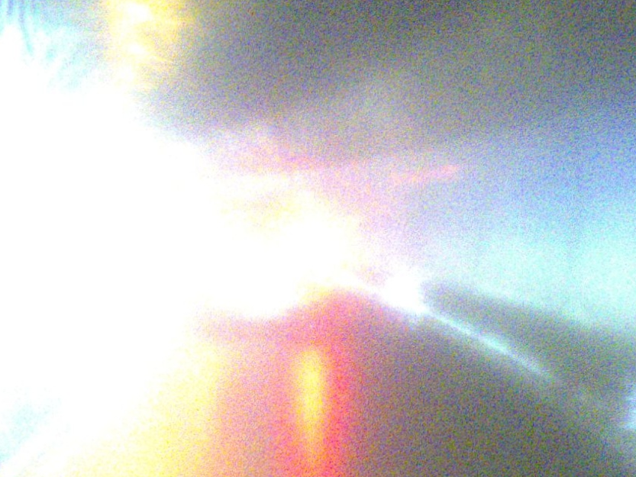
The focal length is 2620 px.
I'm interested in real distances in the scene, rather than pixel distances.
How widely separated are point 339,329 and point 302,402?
96cm

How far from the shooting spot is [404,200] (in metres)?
31.0

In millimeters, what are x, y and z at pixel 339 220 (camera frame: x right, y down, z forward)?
(254, -205, 30779)

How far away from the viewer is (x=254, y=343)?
3081 centimetres

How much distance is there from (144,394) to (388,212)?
10612 millimetres

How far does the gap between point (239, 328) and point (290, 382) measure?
0.87 meters

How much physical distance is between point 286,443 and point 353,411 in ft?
2.83

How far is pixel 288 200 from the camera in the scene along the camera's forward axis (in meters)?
30.8

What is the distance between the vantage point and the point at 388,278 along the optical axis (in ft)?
101

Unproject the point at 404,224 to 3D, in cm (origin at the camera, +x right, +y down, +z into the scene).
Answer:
(102, -16, 3086)

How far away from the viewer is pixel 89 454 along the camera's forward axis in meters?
16.0

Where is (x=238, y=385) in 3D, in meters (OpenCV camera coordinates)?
(-0.93, 1.72, 30.82)

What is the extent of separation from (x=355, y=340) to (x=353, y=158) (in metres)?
2.12

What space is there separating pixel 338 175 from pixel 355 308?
158cm

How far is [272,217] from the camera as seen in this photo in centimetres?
3090

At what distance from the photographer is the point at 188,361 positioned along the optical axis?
3088 cm

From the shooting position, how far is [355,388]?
30.6m

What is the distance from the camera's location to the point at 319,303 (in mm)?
30811
